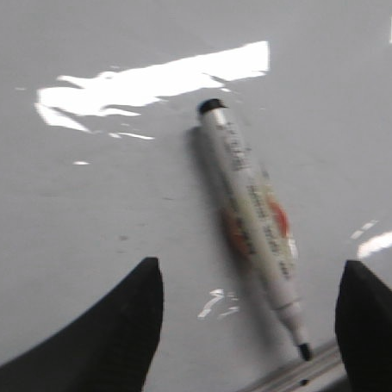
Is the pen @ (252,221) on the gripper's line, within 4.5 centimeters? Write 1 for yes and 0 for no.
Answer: 1
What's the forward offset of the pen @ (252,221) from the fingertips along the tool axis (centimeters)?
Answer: 8.5 centimeters
